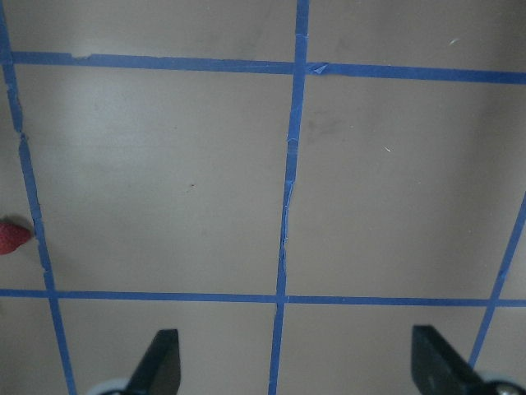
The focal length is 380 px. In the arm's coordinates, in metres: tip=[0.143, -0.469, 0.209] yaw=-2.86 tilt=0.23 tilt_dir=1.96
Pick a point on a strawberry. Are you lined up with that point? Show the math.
Strawberry: pixel (13, 234)
Spot straight below the gripper: (272, 186)
Offset right in the picture ≈ -0.243 m
Offset up in the picture ≈ -0.034 m
Picture right, in the arm's axes = (cos(yaw), sin(yaw)) = (cos(-2.86), sin(-2.86)) = (-0.961, -0.278)
Picture up, in the arm's axes = (-sin(yaw), cos(yaw)) = (0.278, -0.961)
Move = offset right * picture right + offset up * picture up = -0.243 * (-0.961, -0.278) + (-0.034) * (0.278, -0.961) = (0.224, 0.100) m
Goal = tip + move = (0.143, -0.469) + (0.224, 0.100) = (0.367, -0.369) m
Distance to move = sqrt(0.224^2 + 0.100^2) = 0.245 m
Lined up (within 0.02 m)? 0.245 >= 0.02, so no
